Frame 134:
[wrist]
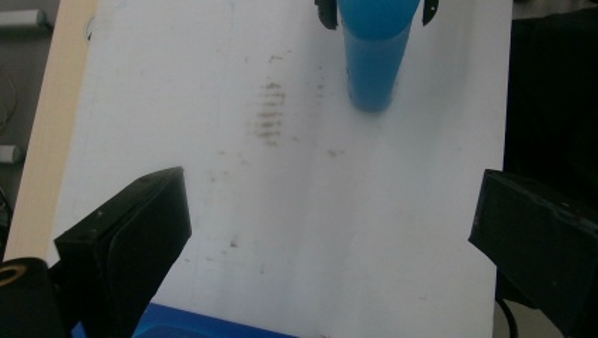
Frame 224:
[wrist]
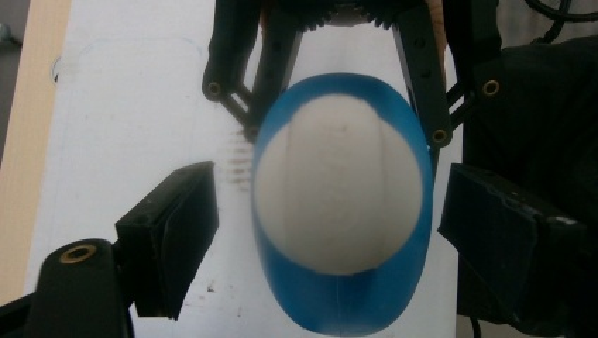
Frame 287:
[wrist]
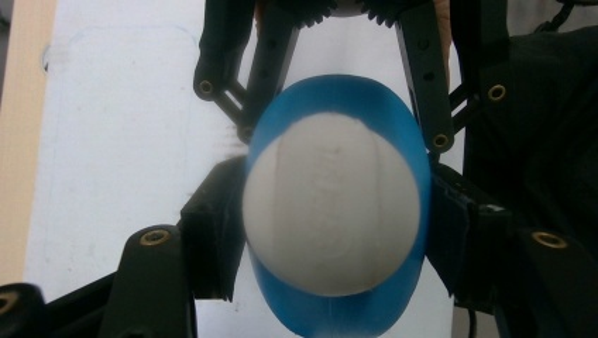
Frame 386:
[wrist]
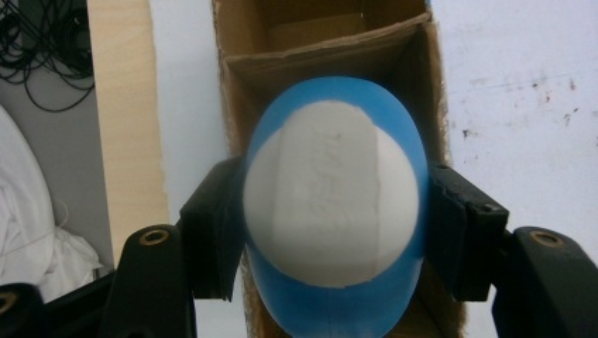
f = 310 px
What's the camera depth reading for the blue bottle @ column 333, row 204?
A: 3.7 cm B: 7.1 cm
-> B
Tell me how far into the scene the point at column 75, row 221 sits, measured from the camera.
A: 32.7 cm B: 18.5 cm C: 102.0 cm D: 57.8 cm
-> C
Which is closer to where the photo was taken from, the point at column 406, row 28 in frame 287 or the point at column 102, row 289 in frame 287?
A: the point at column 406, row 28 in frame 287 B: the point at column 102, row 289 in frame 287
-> B
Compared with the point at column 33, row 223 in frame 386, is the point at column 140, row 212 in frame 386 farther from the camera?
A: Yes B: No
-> B
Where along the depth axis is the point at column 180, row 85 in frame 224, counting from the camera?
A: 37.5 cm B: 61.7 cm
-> A
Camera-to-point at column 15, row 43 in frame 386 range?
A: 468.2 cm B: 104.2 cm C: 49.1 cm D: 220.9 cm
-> B
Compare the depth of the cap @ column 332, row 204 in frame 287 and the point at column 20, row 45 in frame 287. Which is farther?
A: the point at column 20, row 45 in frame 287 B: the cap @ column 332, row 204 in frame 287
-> A
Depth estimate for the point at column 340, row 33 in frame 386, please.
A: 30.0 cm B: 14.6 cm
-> A
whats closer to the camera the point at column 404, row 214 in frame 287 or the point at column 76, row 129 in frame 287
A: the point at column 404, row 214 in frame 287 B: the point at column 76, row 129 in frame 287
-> A
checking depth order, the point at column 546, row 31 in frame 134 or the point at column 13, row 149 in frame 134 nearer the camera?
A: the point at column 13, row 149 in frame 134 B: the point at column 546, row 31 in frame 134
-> B
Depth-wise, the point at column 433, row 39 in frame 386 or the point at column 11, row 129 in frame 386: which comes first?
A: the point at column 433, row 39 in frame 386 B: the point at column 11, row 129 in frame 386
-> A
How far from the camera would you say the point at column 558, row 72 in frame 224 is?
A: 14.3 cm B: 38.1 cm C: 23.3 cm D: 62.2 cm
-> B
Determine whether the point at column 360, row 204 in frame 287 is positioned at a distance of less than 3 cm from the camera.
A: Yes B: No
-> B
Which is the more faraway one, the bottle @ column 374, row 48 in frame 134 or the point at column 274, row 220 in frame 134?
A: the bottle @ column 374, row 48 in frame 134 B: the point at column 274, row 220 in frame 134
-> B
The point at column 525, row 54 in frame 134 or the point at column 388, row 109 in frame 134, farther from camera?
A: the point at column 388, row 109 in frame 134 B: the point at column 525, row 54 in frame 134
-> B
